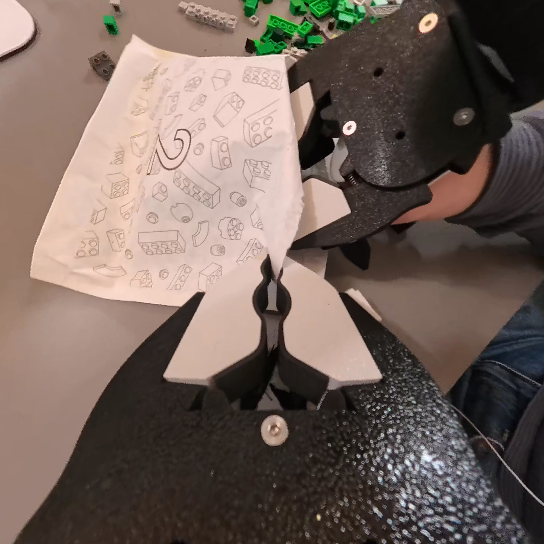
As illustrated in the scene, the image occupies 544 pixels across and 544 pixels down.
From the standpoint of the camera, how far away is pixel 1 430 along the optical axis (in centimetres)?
13.5

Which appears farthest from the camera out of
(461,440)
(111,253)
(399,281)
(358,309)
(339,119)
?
(399,281)

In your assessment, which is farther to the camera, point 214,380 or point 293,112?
point 293,112

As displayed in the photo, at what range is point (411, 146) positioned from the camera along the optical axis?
0.311 feet

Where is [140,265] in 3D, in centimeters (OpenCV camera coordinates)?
(-9.1, -0.5, 15.8)

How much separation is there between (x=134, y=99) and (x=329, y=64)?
151 millimetres

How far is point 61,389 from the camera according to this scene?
14.4cm

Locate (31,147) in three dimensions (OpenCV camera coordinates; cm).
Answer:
(-18.5, -9.5, 17.5)

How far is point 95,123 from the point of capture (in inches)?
6.52

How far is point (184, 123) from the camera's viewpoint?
13.3 cm

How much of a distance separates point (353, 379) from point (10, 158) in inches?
10.64

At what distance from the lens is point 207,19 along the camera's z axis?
22.1 centimetres

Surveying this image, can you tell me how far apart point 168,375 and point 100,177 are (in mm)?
167

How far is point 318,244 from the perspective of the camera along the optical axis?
123 mm

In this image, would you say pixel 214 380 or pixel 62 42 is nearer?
pixel 214 380

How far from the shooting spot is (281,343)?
0.074 m

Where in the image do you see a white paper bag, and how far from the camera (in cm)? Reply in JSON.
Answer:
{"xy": [176, 176], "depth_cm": 13.6}

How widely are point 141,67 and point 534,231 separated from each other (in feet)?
1.089
